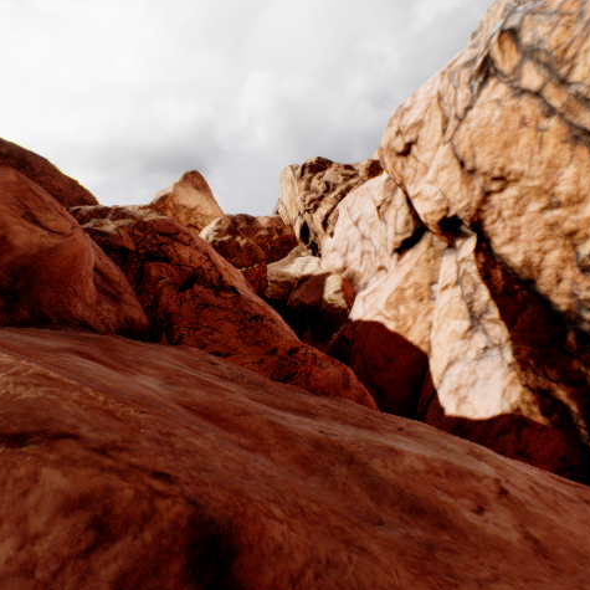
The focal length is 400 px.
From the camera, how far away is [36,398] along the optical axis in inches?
87.5

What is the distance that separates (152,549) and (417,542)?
256cm

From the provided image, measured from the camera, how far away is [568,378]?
50.3 feet

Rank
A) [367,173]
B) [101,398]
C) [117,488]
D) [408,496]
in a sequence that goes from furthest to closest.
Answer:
[367,173] > [408,496] > [101,398] > [117,488]

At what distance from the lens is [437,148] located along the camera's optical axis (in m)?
19.4

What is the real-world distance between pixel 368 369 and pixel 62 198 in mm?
28236

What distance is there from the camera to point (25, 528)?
166 centimetres

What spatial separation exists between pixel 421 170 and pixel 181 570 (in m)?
21.4

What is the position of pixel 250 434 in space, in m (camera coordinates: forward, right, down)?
(4.22, -0.48, 1.43)

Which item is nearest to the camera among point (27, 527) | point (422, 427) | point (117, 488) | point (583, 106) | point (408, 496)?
point (27, 527)

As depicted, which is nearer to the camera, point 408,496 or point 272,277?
point 408,496

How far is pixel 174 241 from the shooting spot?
67.0 ft

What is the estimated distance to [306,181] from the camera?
2278 inches

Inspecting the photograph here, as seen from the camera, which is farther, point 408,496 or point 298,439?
point 298,439

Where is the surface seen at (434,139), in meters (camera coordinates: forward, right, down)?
(19.58, 6.70, -7.63)

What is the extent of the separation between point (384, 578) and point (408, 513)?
1.33 meters

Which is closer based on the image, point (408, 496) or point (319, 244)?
point (408, 496)

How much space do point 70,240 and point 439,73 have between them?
18.8 meters

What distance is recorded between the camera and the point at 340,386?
1534 centimetres

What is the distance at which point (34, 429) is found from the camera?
1.95 metres

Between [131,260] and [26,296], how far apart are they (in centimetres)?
959

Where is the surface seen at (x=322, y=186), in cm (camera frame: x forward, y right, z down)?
(5045, 333, -1394)

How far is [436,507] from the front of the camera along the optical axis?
14.2ft
